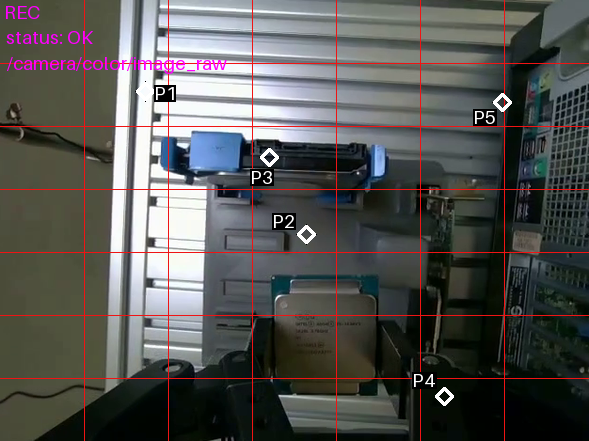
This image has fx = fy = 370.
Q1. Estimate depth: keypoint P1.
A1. 34.4cm

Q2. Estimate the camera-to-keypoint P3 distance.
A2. 19.1cm

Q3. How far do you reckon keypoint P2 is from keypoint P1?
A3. 20.0cm

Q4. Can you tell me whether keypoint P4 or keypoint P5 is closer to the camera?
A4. keypoint P4

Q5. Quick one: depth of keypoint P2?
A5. 33.7cm

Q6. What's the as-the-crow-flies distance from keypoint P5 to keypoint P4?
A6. 33.1cm

